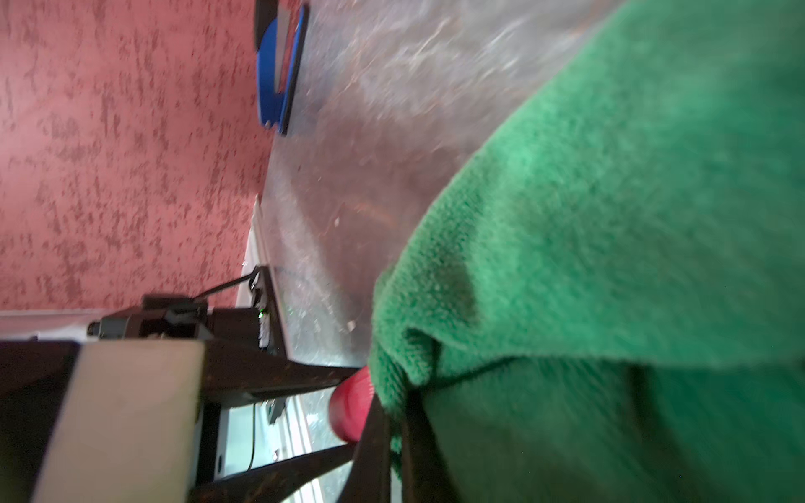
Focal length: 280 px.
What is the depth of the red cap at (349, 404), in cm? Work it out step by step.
Actual size ≈ 3.4 cm
Edge pixels: (340, 438), (360, 369)
Size in pixels = √((360 − 340)² + (438 − 369)²) = 72 px
Distance from the camera = focal length × actual size / size in pixels = 280 × 3.4 / 72 = 13.2 cm
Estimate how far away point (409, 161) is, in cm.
15.7
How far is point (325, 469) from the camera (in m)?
0.12
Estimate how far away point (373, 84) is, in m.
0.20
